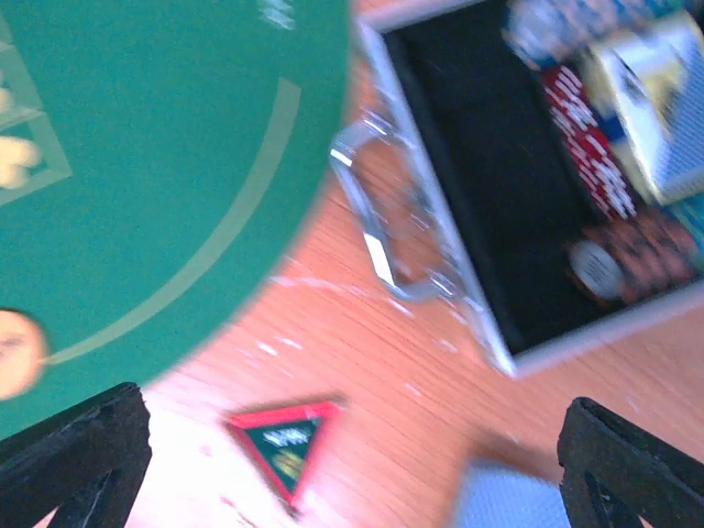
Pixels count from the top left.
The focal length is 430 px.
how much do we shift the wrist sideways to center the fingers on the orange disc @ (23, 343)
Left: 18.6 centimeters
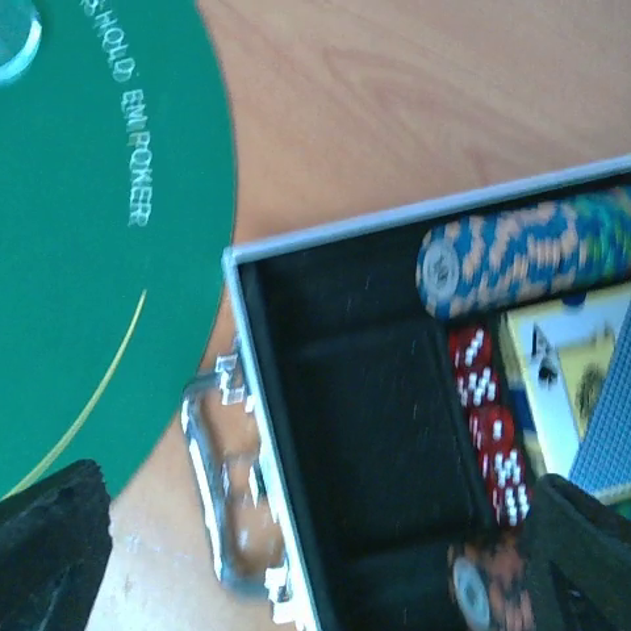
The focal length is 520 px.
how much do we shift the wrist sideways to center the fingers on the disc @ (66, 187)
Left: 13.2 centimeters
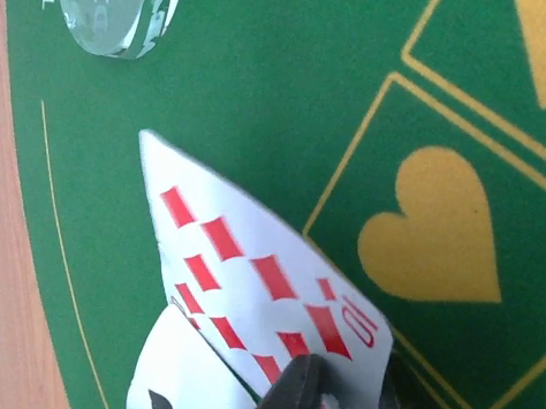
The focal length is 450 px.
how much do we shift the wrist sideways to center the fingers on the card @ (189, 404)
Left: 4.8 centimeters
